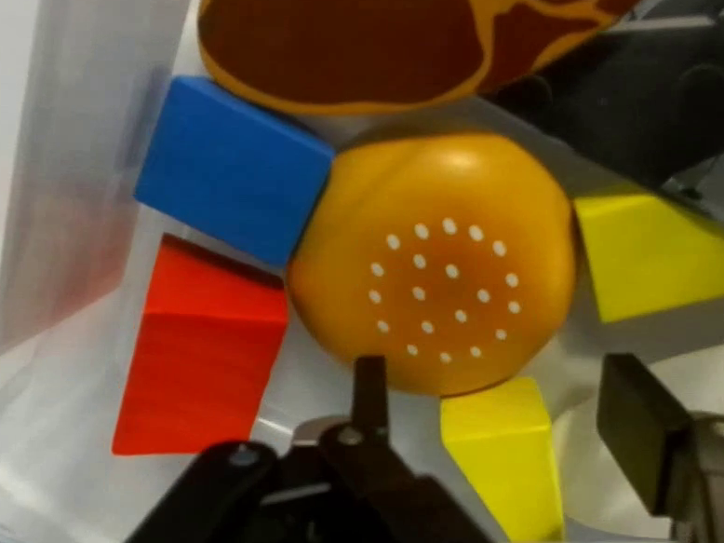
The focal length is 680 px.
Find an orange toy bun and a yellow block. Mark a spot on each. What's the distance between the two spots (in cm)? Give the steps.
Orange toy bun: at (439, 251), depth ~ 15.4 cm
Yellow block: at (510, 465), depth ~ 16.5 cm
Difference in the image plane ~ 5.4 cm
Depth difference = 16.5 - 15.4 = 1.1 cm
Straight-line distance = sqrt(difference in the image plane**2 + depth difference**2) = sqrt(5.4**2 + 1.1**2) = 5.5 cm
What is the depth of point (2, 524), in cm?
26.7
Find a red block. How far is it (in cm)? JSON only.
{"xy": [197, 363], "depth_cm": 16.5}
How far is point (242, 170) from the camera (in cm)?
15.1
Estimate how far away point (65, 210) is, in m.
0.145
